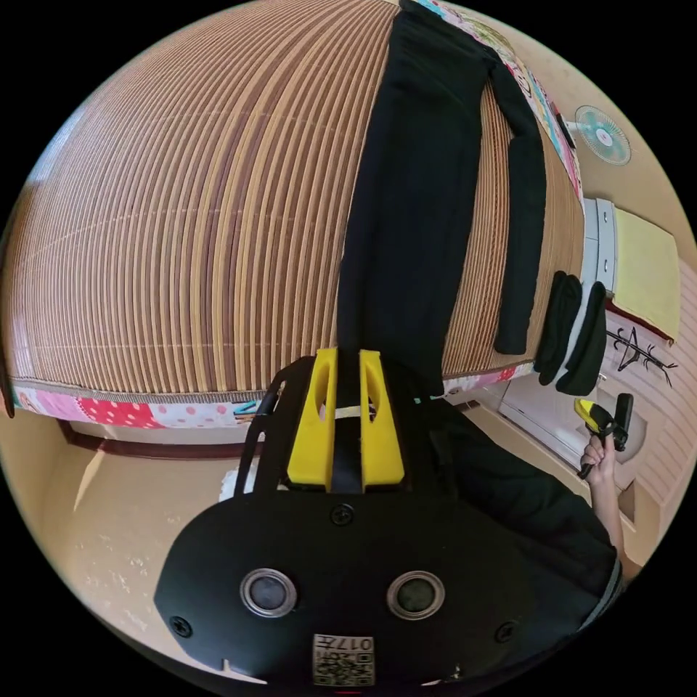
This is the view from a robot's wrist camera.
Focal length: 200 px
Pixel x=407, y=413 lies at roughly 0.08 m from the camera.
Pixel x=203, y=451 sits 0.75 m from the camera.
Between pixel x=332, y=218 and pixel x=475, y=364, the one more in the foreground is pixel x=332, y=218.
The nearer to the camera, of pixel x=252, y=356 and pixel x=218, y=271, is pixel x=218, y=271.
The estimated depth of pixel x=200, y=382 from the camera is 0.15 m.
